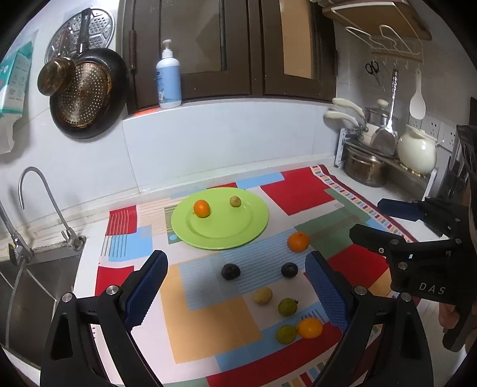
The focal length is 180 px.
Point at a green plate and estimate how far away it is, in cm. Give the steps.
Pixel: (220, 229)
Edges: (171, 220), (269, 216)
Apparent size = sqrt((269 - 171)^2 + (220 - 216)^2) = 98 px
Physical size ≈ 21.7 cm
Depth = focal length * physical size / apparent size = 180 * 21.7 / 98 = 39.9 cm
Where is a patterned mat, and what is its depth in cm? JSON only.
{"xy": [208, 321], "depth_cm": 22.3}
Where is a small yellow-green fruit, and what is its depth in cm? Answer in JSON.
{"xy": [235, 201], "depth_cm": 43.9}
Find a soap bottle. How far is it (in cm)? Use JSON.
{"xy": [168, 80], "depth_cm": 34.1}
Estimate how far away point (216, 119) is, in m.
0.44
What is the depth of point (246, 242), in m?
0.36
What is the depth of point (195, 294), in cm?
26.1
